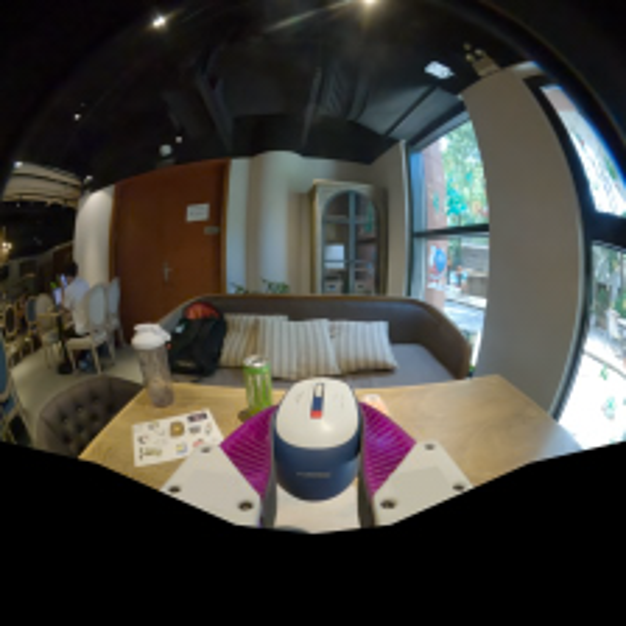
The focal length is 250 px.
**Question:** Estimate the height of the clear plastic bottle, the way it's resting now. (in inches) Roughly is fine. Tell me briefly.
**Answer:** I'd say 8 inches.

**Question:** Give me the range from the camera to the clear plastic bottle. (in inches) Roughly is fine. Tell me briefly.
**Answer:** Roughly 19 inches from the viewpoint.

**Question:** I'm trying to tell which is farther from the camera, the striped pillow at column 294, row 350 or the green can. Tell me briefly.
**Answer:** The striped pillow sits farther back.

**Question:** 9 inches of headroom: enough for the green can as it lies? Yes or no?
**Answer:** yes

